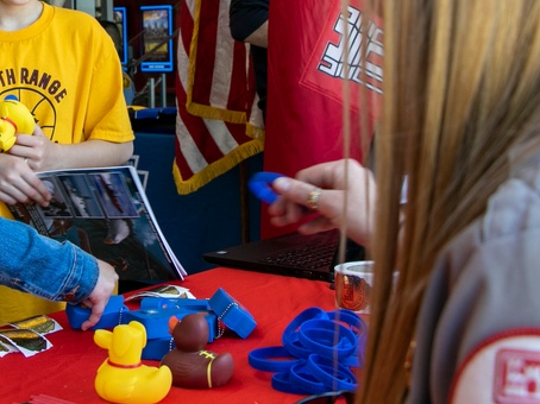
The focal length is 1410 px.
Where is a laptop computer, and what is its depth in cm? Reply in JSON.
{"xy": [290, 256], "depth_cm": 260.7}
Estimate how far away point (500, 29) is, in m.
1.448
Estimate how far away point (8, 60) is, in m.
2.991
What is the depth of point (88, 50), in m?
3.039
